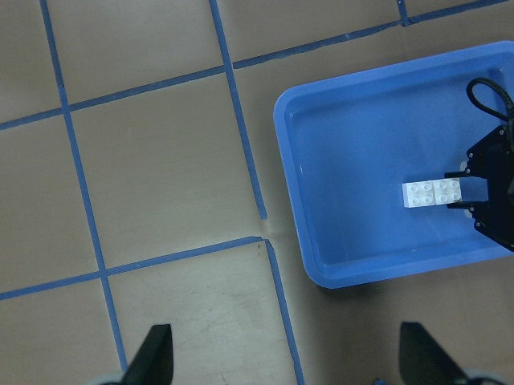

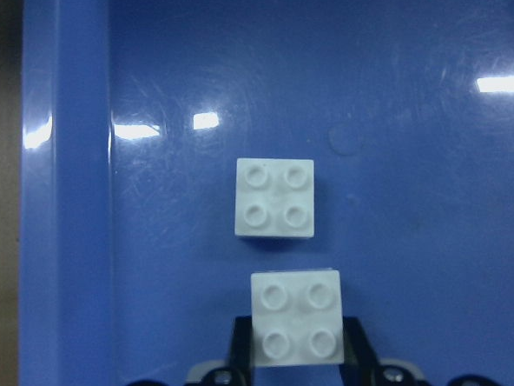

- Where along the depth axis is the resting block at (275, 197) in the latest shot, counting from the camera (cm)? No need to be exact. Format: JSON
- {"result_cm": 16}
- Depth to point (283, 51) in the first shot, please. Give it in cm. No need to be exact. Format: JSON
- {"result_cm": 51}
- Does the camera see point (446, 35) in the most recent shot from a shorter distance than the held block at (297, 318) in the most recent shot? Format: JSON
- {"result": false}
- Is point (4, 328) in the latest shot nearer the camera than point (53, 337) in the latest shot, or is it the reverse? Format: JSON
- {"result": "point (53, 337) in the latest shot"}
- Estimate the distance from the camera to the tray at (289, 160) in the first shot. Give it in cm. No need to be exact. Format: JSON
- {"result_cm": 48}
